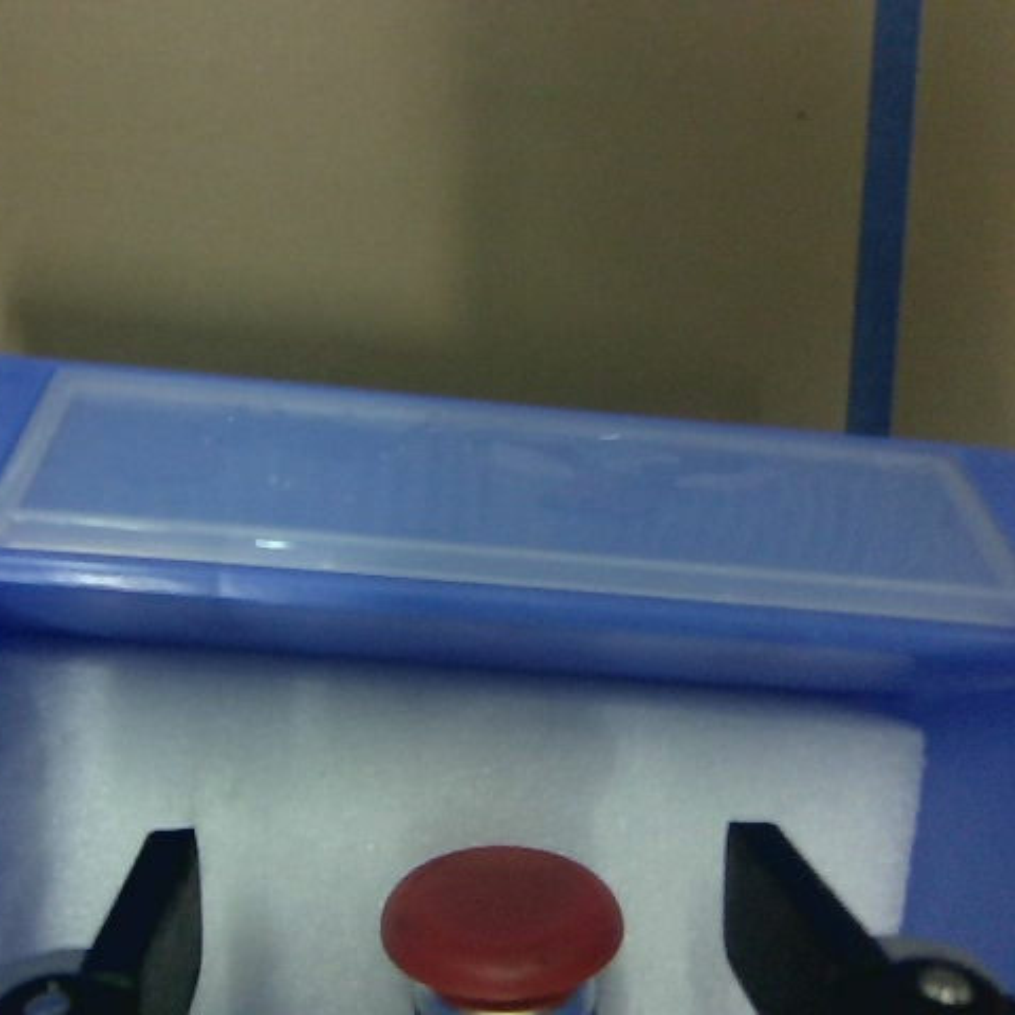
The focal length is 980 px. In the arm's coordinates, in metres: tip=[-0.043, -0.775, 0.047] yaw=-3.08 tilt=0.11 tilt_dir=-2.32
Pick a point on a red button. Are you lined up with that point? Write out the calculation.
Red button: at (504, 929)
Going straight down, the gripper lands at: (454, 859)
Error right in the picture ~ 0.006 m
Error up in the picture ~ -0.005 m
Picture right, in the arm's axes = (cos(yaw), sin(yaw)) = (cos(-3.08), sin(-3.08)) = (-0.998, -0.062)
Picture up, in the arm's axes = (-sin(yaw), cos(yaw)) = (0.062, -0.998)
Move = error right * picture right + error up * picture up = 0.006 * (-0.998, -0.062) + (-0.005) * (0.062, -0.998) = (-0.006, 0.005) m
Goal = tip + move = (-0.043, -0.775) + (-0.006, 0.005) = (-0.049, -0.770) m
Length of the move = sqrt((-0.006)**2 + 0.005**2) = 0.008 m
Lined up (within 0.02 m)? 0.008 < 0.02, so yes
